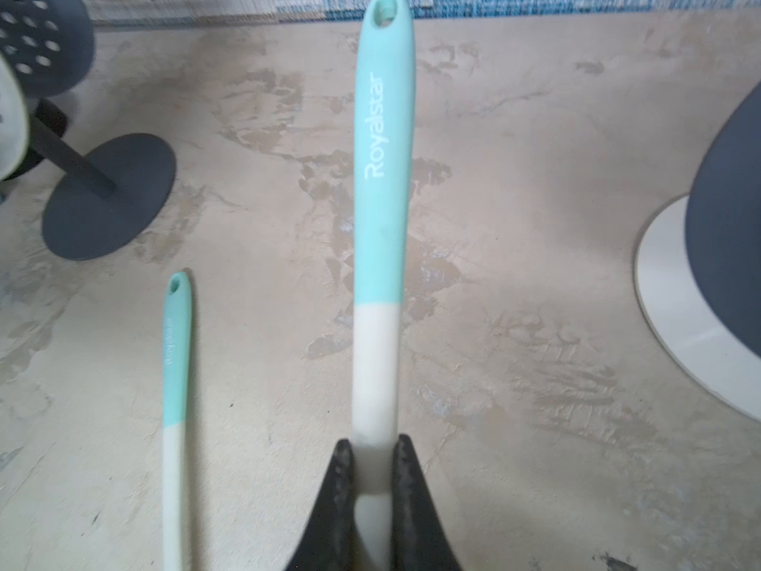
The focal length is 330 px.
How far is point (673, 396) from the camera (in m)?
0.179
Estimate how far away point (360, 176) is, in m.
0.104
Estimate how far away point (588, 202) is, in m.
0.232
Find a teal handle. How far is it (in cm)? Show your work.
Position in the image: (383, 103)
Edges: (354, 147), (411, 148)
Apparent span = √((411 − 354)² + (148 − 147)²) = 57 px
Physical span ≈ 1.8 cm
Depth = focal length × physical span ÷ apparent span = 330 × 1.8 ÷ 57 = 10.4 cm
